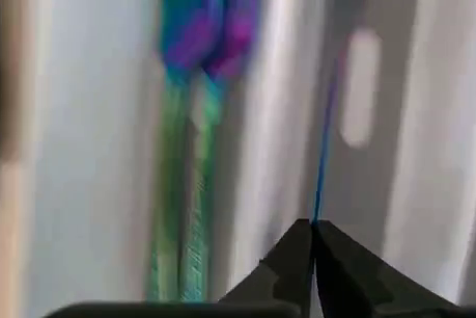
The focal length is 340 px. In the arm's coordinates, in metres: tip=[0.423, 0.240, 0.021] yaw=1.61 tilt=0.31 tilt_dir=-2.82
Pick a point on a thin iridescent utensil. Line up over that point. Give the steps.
Thin iridescent utensil: at (323, 149)
Spot straight below the gripper: (316, 226)
Offset right in the image ~ 0.002 m
Offset up in the image ~ 0.028 m
Image right, in the arm's axes = (cos(yaw), sin(yaw)) = (cos(1.61), sin(1.61)) = (-0.039, 0.999)
Image up, in the arm's axes = (-sin(yaw), cos(yaw)) = (-0.999, -0.039)
Move = offset right * image right + offset up * image up = 0.002 * (-0.039, 0.999) + 0.028 * (-0.999, -0.039) = (-0.028, 0.001) m
Goal = tip + move = (0.423, 0.240) + (-0.028, 0.001) = (0.395, 0.241) m
Length of the move = sqrt((-0.028)**2 + 0.001**2) = 0.028 m
Lined up before moving (within 0.02 m)? 0.028 >= 0.02, so no
